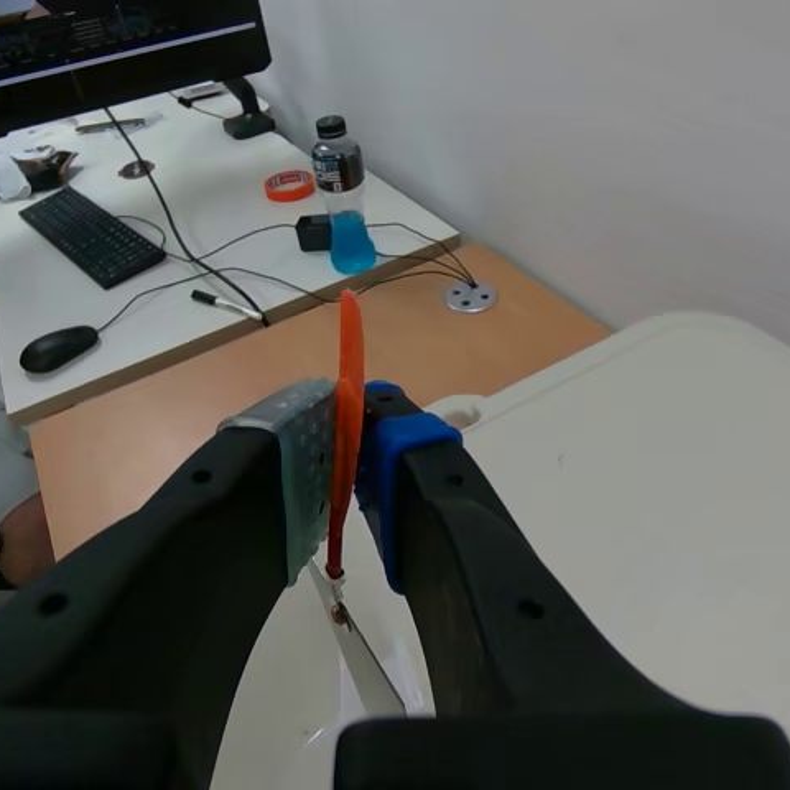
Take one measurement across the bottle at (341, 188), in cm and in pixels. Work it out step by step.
Actual size: about 23.0 cm
Edges: (328, 115), (358, 272)
Size in the image = sqrt((358 - 328)^2 + (272 - 115)^2) = 160 px
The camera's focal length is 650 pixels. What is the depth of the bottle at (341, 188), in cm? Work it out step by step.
Depth = focal length * actual size / size in the image = 650 * 23.0 / 160 = 93.4 cm
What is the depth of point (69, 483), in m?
0.735
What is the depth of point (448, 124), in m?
0.965
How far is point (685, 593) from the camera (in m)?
0.345
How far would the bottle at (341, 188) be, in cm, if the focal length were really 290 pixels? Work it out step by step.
Depth = focal length * actual size / size in the image = 290 * 23.0 / 160 = 41.7 cm
